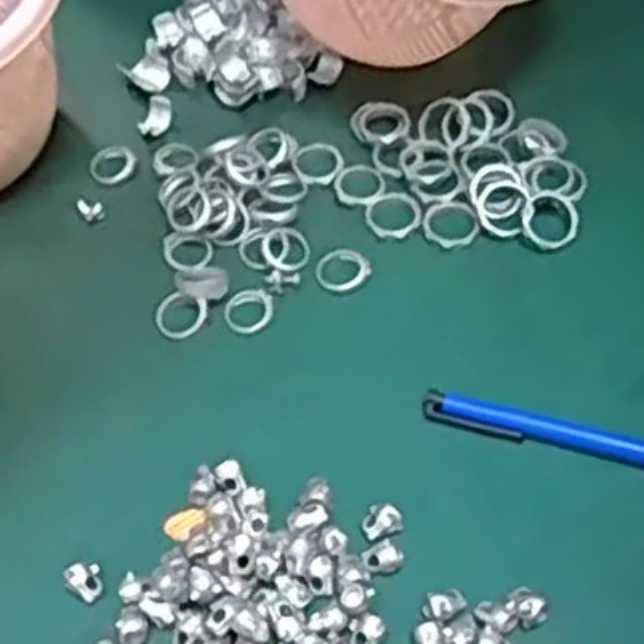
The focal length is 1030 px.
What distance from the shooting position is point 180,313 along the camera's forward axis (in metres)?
0.440

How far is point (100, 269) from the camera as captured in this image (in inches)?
18.14

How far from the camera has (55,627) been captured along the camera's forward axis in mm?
357

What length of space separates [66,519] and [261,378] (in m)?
0.096

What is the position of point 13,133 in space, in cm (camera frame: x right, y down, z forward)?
(-13.4, -7.9, 46.8)

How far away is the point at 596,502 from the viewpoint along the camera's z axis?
1.243ft

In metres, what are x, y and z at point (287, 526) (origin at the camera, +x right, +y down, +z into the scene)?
(-0.013, 0.075, 0.369)

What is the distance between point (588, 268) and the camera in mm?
447

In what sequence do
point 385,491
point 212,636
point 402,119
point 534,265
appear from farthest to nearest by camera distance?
point 402,119, point 534,265, point 385,491, point 212,636

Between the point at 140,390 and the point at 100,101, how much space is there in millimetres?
165

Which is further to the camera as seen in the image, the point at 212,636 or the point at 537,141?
the point at 537,141

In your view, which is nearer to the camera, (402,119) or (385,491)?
(385,491)

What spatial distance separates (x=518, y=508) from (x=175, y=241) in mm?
191

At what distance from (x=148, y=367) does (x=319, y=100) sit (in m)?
0.169

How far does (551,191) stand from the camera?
459mm

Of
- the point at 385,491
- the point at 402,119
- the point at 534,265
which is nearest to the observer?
the point at 385,491

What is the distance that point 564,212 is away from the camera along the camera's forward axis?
0.457 metres

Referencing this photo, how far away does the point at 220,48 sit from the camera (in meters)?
0.512

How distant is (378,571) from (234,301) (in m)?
0.139

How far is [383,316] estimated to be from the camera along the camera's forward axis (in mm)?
434

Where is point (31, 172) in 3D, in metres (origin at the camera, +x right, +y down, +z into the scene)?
(-0.136, -0.067, 0.499)

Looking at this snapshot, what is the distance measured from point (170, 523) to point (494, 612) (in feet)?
0.416
